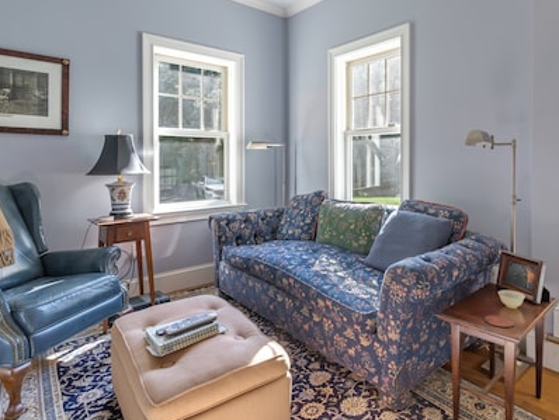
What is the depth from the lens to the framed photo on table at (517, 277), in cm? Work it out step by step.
Edge pixels: (498, 272), (543, 285)
Real size parallel to the image plane: about 23.3 cm
Size in the image = sqrt((543 - 498)^2 + (285 - 272)^2) = 47 px
Focal length: about 360 px
Distance = focal length * real size / size in the image = 360 * 23.3 / 47 = 178.5 cm
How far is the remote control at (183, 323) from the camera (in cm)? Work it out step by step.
Edge pixels: (156, 335), (216, 314)
Real size parallel to the image plane: about 28.0 cm
Size in the image = sqrt((216 - 156)^2 + (335 - 314)^2) = 64 px
Distance = focal length * real size / size in the image = 360 * 28.0 / 64 = 157.5 cm
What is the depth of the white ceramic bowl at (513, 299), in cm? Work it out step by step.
Edge pixels: (497, 293), (525, 298)
Real size parallel to the image plane: about 13.3 cm
Size in the image = sqrt((525 - 497)^2 + (298 - 293)^2) = 28 px
Distance = focal length * real size / size in the image = 360 * 13.3 / 28 = 171.0 cm
